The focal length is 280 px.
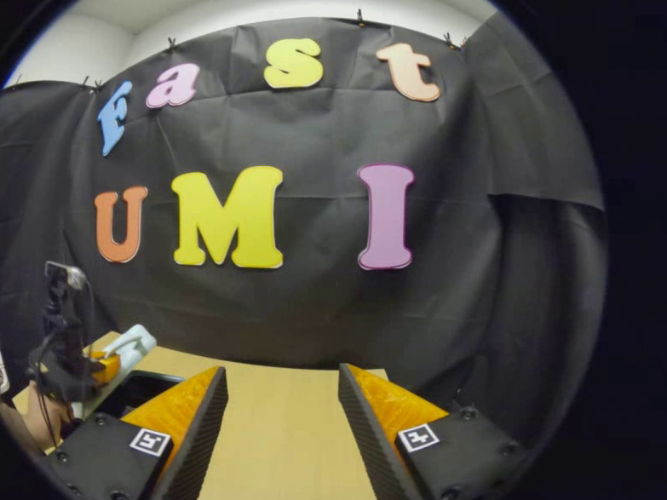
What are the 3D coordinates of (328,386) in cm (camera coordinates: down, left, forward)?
(46.0, -0.1, 70.8)

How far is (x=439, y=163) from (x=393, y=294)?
0.457 metres

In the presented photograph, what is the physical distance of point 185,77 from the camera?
668 mm

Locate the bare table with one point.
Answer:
(281, 467)

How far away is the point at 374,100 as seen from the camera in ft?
2.301

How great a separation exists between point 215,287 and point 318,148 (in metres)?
0.562

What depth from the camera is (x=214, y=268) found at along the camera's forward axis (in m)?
0.753

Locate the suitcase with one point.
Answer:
[143, 386]

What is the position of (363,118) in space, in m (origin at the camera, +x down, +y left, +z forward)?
(-0.437, -0.105, 0.706)

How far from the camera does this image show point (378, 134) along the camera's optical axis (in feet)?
2.326

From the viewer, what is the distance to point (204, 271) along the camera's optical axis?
757mm

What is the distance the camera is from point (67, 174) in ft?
2.471

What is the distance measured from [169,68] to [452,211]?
3.889 feet

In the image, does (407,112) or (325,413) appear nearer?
(325,413)

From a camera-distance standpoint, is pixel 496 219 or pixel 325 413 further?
pixel 496 219

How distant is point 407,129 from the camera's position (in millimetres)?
708

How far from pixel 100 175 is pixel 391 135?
112.8 centimetres

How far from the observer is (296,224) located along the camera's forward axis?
72.5 cm
